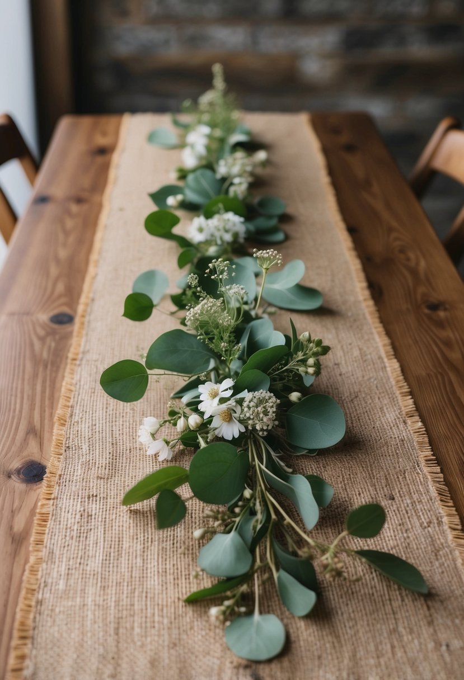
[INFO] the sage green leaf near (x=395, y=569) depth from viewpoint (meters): 0.899
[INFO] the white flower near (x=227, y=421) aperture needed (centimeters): 3.8
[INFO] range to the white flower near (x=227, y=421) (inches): 39.3
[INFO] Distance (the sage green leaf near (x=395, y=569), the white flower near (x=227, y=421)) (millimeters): 225
